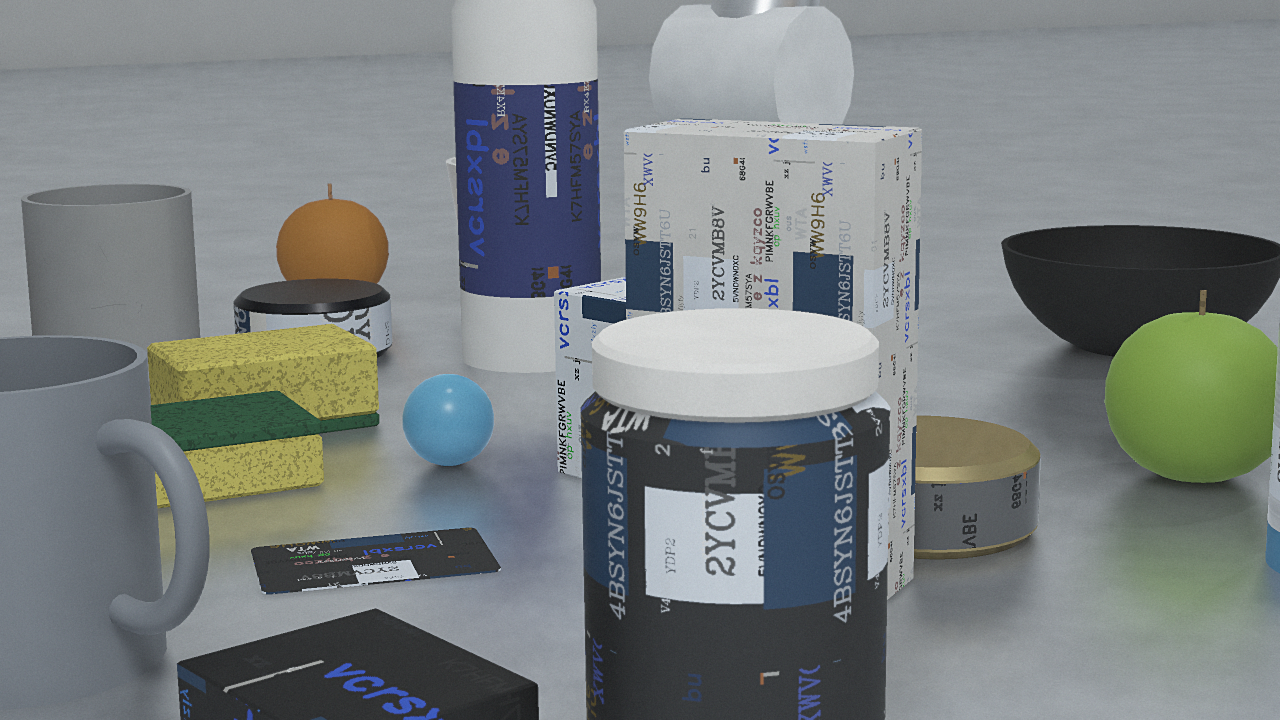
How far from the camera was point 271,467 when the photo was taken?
0.807 meters

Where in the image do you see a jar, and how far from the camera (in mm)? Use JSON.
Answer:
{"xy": [735, 518], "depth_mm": 487}

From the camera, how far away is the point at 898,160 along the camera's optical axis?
0.642m

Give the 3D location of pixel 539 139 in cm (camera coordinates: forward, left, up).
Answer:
(99.9, 5.1, 11.3)

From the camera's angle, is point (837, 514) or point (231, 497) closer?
point (837, 514)

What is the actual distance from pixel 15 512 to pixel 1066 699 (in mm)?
318

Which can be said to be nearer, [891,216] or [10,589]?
[10,589]

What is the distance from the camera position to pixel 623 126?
2.277m

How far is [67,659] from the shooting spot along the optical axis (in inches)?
23.29

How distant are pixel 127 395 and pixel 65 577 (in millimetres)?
58

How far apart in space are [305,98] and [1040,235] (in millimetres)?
1760

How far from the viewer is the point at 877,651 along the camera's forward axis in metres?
0.519

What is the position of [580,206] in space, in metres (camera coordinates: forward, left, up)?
(1.018, 0.031, 0.080)

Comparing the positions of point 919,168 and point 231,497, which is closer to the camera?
point 919,168

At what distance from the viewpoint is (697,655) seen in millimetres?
497

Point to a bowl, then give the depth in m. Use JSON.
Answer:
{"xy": [1135, 294], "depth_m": 0.995}

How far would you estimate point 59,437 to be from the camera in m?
0.578

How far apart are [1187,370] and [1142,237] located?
14.40 inches

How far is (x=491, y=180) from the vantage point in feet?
3.301
